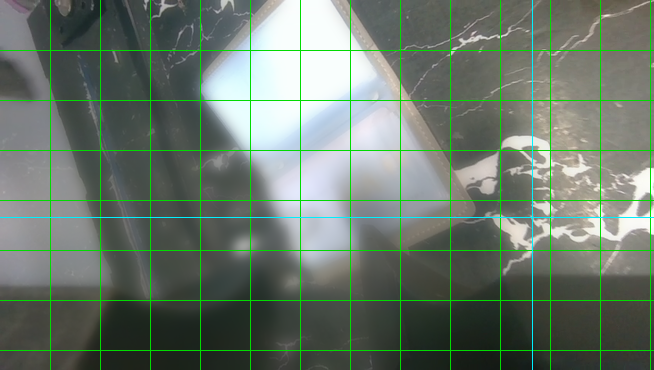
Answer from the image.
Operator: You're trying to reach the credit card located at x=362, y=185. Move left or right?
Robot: right
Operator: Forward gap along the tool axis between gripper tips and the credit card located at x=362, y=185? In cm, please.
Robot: 3.5 cm
